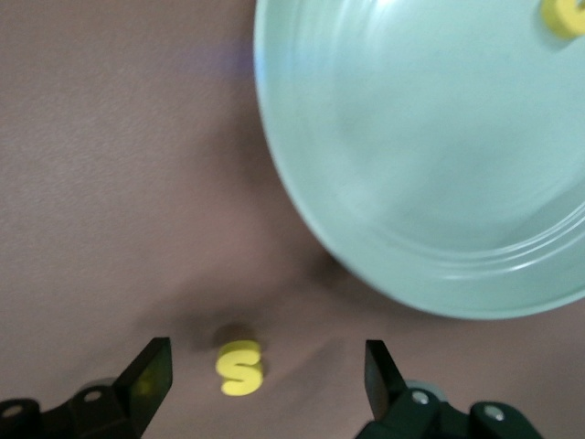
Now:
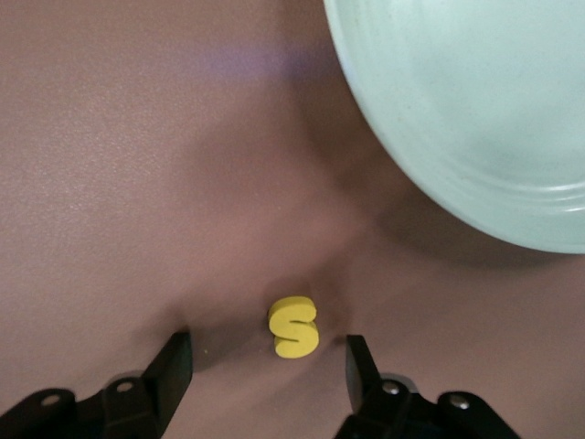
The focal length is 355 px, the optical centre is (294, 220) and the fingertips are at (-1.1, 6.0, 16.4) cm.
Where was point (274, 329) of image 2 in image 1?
[221, 370]
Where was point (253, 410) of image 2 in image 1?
out of view
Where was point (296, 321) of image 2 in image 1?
[241, 364]
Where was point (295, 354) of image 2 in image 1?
[239, 392]
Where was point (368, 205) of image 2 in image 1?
[298, 254]
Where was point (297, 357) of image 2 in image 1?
[241, 395]
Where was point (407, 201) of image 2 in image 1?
[330, 264]
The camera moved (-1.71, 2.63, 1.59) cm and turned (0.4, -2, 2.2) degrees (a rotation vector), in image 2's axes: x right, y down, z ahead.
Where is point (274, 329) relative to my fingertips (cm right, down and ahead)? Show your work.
Same point in image 1: (221, 370)
Lens distortion: small
With the camera's turn undone = (221, 370) rotated by (-0.4, 2, -2.2) degrees = (239, 374)
Disparity in y = 374 − 329 = 45 px
Pixels from centre = 374 − 220 = 154 px
Depth = (focal length × move down − pixels from centre × move ahead) / disparity = (355 × 2.63 − 154 × 1.59) / 45 = (933.65 − 244.86) / 45 = 688.79 / 45 = 15.3 cm
Right of the camera = (x − centre x) × depth / focal length = (274 − 294) × 15.3 / 355 = -0.9 cm
Down from the camera = (y − centre y) × depth / focal length = (329 − 220) × 15.3 / 355 = 4.7 cm
From the fingertips = (right, down, depth) − fingertips = (-0.9, 4.7, 15.3) − (-1.1, 6.0, 16.4) = (0.2, -1.3, -1.1) cm
Between the fingers? maybe
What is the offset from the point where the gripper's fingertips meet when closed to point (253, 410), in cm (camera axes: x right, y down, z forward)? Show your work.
Same point in image 1: out of view, so can't triangulate
Depth ≈ 16.2 cm
Right of the camera = (x − centre x) × depth / focal length = (253 − 294) × 16.2 / 355 = -1.9 cm
Down from the camera = (y − centre y) × depth / focal length = (410 − 220) × 16.2 / 355 = 8.7 cm
From the fingertips = (right, down, depth) − fingertips = (-1.9, 8.7, 16.2) − (-1.1, 6.0, 16.4) = (-0.8, 2.7, -0.2) cm
Between the fingers? no
